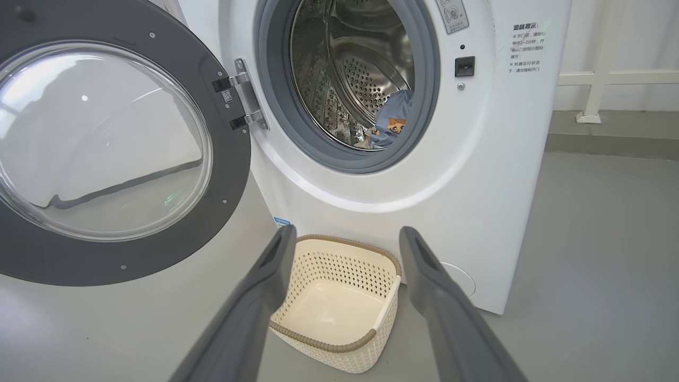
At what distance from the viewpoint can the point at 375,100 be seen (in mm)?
647

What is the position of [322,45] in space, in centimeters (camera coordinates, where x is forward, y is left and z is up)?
(59.8, 3.8, 33.4)

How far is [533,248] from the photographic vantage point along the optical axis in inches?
23.40

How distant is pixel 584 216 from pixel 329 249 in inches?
25.61

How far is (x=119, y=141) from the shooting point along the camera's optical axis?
37.6 centimetres

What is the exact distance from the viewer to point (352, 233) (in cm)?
56.8

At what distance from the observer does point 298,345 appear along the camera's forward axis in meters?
0.422

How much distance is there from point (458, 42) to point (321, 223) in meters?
0.439

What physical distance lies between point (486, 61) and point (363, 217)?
32.9 centimetres

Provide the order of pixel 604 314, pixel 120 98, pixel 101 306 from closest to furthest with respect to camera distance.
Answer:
pixel 120 98, pixel 604 314, pixel 101 306

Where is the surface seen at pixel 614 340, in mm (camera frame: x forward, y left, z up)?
(401, -453, -247)

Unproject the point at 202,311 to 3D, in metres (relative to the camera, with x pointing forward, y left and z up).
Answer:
(0.664, 0.350, -0.312)

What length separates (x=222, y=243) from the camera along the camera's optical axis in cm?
88.3

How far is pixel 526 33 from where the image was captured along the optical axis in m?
0.239

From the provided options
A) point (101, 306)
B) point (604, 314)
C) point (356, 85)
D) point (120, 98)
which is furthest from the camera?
point (101, 306)

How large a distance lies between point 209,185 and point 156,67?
0.206 meters

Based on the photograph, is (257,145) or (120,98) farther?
(257,145)

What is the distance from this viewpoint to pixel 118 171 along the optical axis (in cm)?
38.2

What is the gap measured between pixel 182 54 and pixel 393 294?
0.516 m

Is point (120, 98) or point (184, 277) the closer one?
point (120, 98)

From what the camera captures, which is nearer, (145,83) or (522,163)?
(522,163)

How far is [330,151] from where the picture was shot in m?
0.524

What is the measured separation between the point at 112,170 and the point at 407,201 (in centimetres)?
46.1
